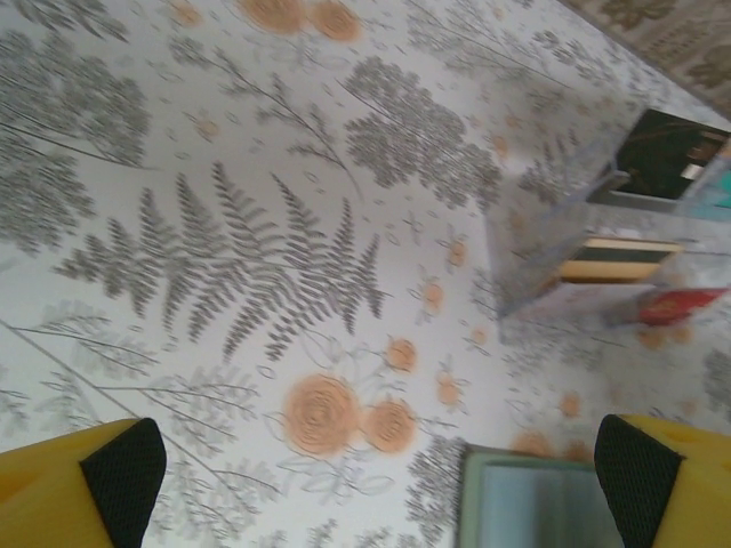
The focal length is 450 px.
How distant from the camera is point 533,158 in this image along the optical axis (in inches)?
13.38

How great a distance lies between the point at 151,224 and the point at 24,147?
0.060 m

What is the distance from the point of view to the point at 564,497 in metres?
0.281

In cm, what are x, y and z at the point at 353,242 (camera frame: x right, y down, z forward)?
(-0.9, -1.9, 25.7)

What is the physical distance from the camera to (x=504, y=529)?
0.832 feet

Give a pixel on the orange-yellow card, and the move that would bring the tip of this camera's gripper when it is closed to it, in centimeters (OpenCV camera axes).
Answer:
(624, 258), offset (14.9, -4.4, 16.7)

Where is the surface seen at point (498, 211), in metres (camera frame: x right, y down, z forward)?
(0.091, -0.044, 0.312)

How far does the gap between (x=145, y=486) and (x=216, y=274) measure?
142 mm

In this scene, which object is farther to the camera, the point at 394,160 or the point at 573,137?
the point at 573,137

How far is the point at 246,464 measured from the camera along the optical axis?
0.685ft

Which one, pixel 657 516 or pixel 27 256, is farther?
pixel 27 256

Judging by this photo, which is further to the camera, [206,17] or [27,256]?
[206,17]

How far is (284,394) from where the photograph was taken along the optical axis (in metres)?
0.223

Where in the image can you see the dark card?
[668,148]

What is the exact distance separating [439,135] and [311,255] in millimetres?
129

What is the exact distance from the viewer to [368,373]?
0.245 metres

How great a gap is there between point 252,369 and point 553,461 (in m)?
0.204

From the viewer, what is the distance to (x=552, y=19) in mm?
387

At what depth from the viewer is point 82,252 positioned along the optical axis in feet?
0.642
